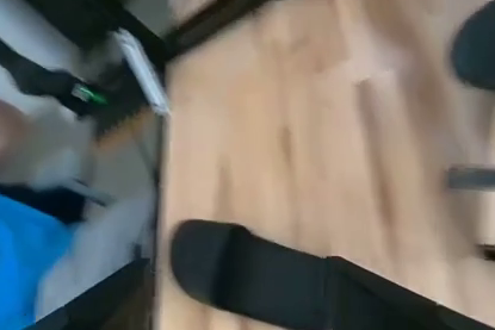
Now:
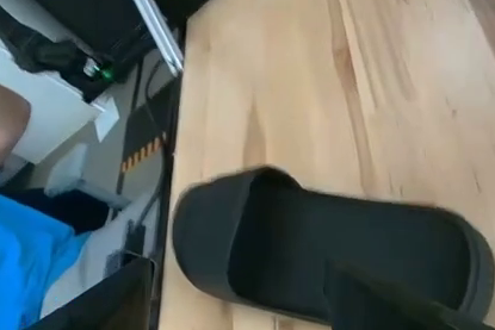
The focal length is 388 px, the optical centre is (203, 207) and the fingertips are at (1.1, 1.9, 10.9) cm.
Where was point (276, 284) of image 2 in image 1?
[237, 297]
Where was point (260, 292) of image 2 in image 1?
[227, 301]
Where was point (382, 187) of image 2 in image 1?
[305, 239]
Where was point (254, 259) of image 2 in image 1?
[225, 281]
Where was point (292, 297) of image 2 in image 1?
[247, 306]
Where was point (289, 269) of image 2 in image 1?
[246, 289]
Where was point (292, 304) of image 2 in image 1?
[247, 310]
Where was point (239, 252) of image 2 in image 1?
[216, 278]
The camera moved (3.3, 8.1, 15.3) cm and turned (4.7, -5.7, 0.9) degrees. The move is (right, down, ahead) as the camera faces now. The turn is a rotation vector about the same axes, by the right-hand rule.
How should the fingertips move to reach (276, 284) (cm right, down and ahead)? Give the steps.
Same point in image 1: (237, 297)
Lens distortion: small
Corrected for the turn = (237, 297) rotated by (-4.7, 5.7, -0.9) degrees = (279, 332)
Shift in y = 332 − 284 = 48 px
Pixels from centre = 332 − 207 = 125 px
Depth = (focal length × move down − pixels from centre × move ahead) / shift = (388 × 8.1 − 125 × 15.3) / 48 = (3142.8 − 1912.5) / 48 = 1230.3 / 48 = 25.6 cm
Right of the camera = (x − centre x) × depth / focal length = (276 − 203) × 25.6 / 388 = 4.8 cm
Down from the camera = (y − centre y) × depth / focal length = (284 − 207) × 25.6 / 388 = 5.1 cm
From the fingertips = (right, down, depth) − fingertips = (4.8, 5.1, 25.6) − (1.1, 1.9, 10.9) = (3.7, 3.2, 14.7) cm
Between the fingers? no
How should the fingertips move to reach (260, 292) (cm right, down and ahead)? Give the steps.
Same point in image 1: (227, 301)
Lens distortion: small
Corrected for the turn = (227, 301) rotated by (-4.7, 5.7, -0.9) degrees = (269, 336)
Shift in y = 336 − 292 = 44 px
Pixels from centre = 336 − 207 = 129 px
Depth = (focal length × move down − pixels from centre × move ahead) / shift = (388 × 8.1 − 129 × 15.3) / 44 = (3142.8 − 1973.7) / 44 = 1169.1 / 44 = 26.6 cm
Right of the camera = (x − centre x) × depth / focal length = (260 − 203) × 26.6 / 388 = 3.9 cm
Down from the camera = (y − centre y) × depth / focal length = (292 − 207) × 26.6 / 388 = 5.8 cm
From the fingertips = (right, down, depth) − fingertips = (3.9, 5.8, 26.6) − (1.1, 1.9, 10.9) = (2.8, 3.9, 15.7) cm
Between the fingers? no
